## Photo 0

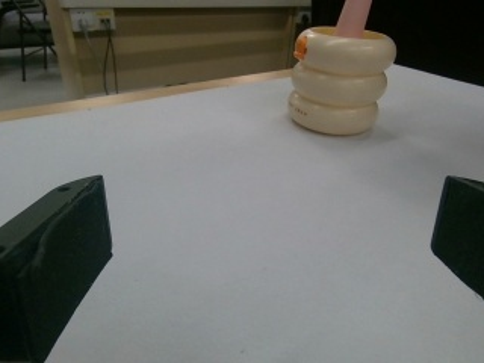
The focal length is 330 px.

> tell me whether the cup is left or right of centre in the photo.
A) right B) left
A
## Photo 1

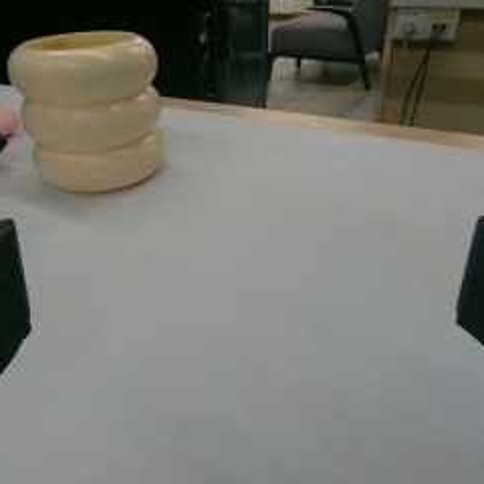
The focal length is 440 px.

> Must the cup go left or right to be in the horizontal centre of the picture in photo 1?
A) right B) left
A
